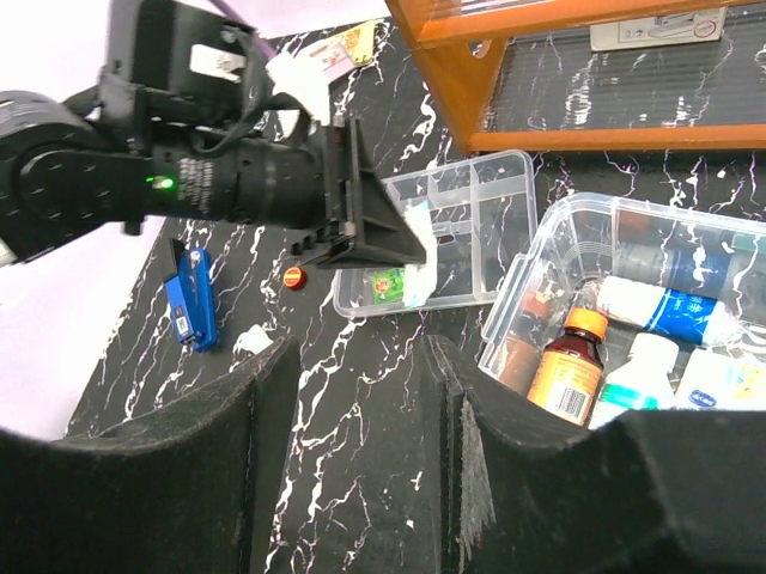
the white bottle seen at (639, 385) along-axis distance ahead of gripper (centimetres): 6.7
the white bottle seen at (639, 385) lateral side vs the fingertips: right
